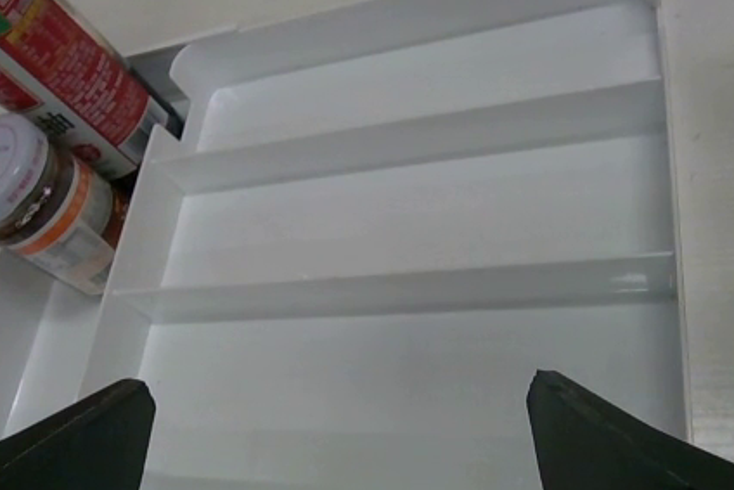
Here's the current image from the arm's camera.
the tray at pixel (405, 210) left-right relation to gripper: Right.
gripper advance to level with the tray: 167 mm.
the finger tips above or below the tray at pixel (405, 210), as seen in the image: Below.
